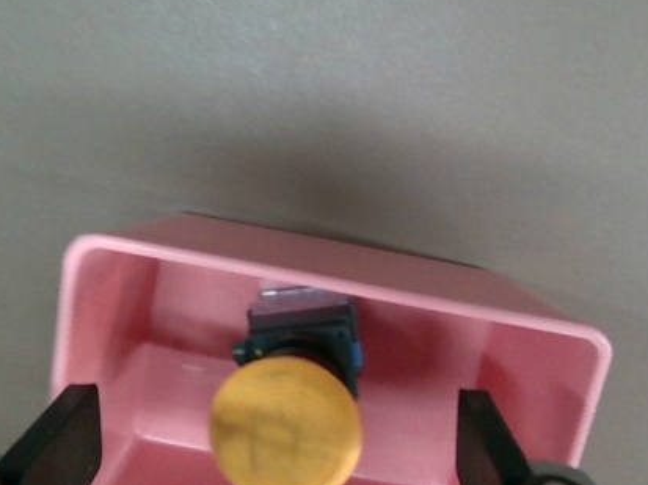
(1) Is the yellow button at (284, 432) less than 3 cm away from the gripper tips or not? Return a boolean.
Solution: true
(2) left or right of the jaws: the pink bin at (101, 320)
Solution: left
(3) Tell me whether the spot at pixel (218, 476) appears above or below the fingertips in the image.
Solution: below
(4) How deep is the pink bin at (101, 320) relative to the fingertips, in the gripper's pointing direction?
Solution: about 0.015 m
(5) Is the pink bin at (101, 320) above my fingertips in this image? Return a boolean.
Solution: true
